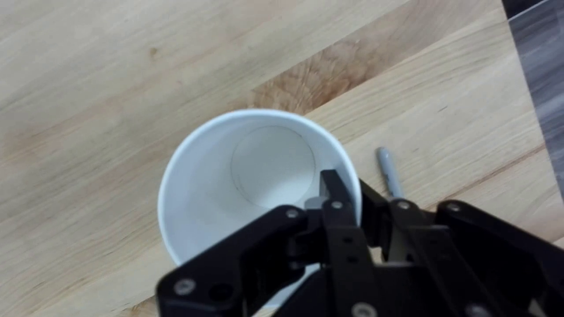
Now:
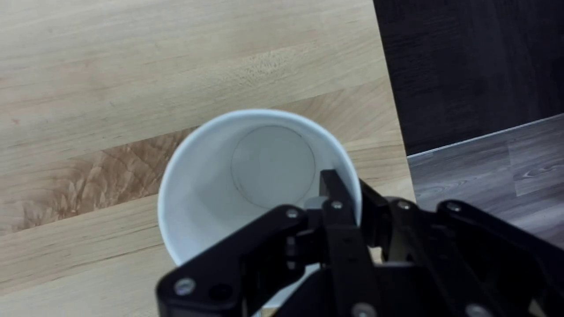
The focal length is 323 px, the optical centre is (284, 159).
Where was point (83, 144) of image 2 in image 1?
[235, 89]
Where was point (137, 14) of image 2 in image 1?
out of view
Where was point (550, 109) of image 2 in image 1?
out of view
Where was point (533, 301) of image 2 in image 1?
on the gripper
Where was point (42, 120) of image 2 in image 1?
[199, 77]
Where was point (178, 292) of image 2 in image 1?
on the gripper
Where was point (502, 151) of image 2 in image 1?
[550, 21]
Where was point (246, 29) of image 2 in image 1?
out of view
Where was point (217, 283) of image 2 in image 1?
on the gripper
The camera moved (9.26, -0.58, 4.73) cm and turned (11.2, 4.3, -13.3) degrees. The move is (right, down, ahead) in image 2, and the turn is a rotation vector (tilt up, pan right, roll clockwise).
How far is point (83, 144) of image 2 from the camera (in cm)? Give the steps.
In image 1: (235, 89)
Lens distortion: small
Corrected for the turn = (235, 89) rotated by (-11.2, -4.3, 13.3) degrees = (222, 140)
Parallax in x = 222 - 83 = 139 px
Pixels from centre = 222 - 284 = -62 px
Depth = (focal length * move right - pixels from centre * move ahead) / parallax = (323 * 9.26 - (-62) * 4.73) / 139 = (2990.98 - (-293.26)) / 139 = 3284.24 / 139 = 23.6 cm
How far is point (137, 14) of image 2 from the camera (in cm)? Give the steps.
In image 1: out of view, so can't triangulate
Depth by eye: about 23.5 cm
